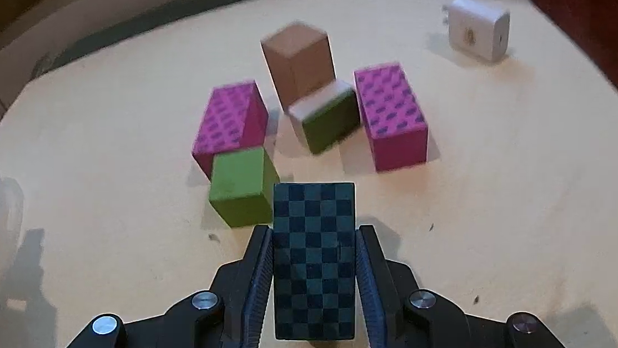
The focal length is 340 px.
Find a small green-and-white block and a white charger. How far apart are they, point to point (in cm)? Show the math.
Small green-and-white block: at (326, 122), depth ≈ 19.7 cm
White charger: at (479, 28), depth ≈ 21.9 cm
Offset in the image plane ≈ 13.3 cm
Depth offset = 21.9 − 19.7 = 2.2 cm
Straight-line distance = √(offset in the image plane² + depth offset²) = √(13.3² + 2.2²) = 13.5 cm
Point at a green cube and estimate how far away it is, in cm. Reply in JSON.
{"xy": [241, 186], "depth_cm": 16.3}
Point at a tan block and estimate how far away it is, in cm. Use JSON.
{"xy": [299, 64], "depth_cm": 18.7}
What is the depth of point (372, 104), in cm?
18.3
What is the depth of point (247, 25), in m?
0.349
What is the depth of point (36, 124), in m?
0.334
